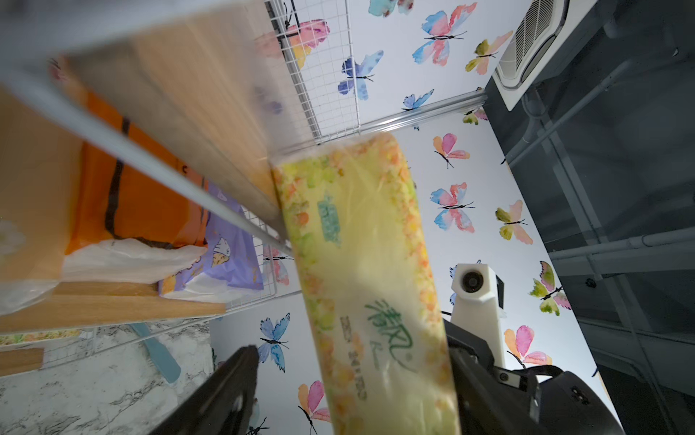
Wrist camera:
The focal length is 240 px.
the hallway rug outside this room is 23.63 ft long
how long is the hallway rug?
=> 23.63 ft
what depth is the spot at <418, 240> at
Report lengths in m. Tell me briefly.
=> From where the picture was taken, the spot at <418, 240> is about 0.08 m away.
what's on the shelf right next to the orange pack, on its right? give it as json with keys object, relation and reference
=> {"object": "purple and white pack", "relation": "next to", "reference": "orange pack"}
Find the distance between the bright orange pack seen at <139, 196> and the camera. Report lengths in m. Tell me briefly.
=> The z-distance from the camera to the bright orange pack seen at <139, 196> is 0.15 m.
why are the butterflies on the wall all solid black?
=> they're not, they're multicoloured
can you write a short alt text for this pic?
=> a soft patterned pack held up by a dark gripper beside a shelf, with a decorated wall behind it.
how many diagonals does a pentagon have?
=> five
